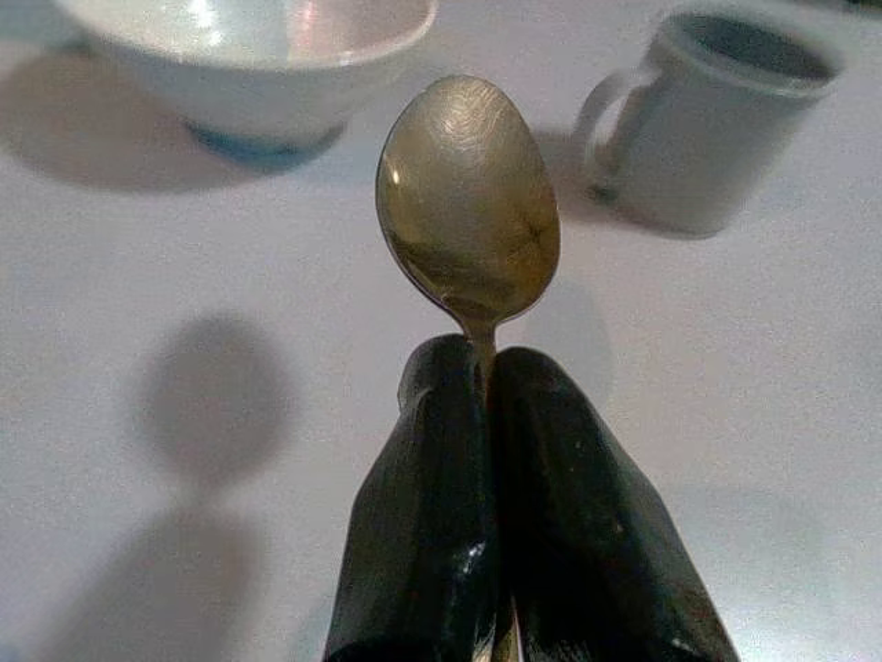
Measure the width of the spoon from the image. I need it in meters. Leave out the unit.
0.049
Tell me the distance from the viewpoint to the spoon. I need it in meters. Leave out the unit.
0.118
